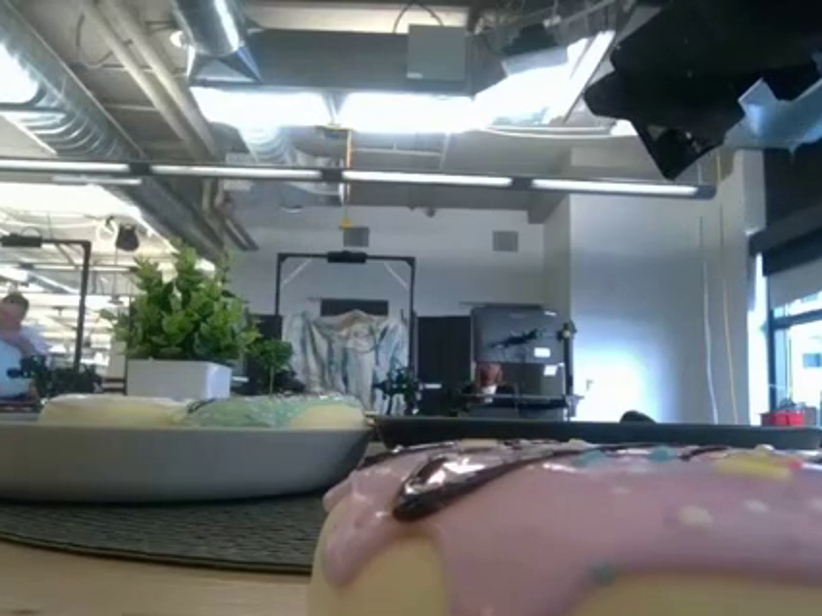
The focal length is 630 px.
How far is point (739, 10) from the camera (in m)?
0.233
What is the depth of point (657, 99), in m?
0.264
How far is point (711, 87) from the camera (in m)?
0.274
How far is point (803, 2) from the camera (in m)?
0.226
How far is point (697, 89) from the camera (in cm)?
27.2
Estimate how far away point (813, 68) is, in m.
0.266
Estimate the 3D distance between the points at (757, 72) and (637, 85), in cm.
6.3
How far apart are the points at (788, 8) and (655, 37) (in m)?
0.047
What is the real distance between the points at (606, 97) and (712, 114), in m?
0.053
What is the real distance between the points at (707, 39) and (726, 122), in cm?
6.2
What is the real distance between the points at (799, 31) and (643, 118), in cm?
6.1
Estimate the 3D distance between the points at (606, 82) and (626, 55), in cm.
2.7
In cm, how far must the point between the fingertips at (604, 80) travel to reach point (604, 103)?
1.2
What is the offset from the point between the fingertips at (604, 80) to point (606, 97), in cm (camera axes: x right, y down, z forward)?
0.4, 0.2, 1.1
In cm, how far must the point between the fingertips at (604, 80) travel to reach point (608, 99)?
1.3
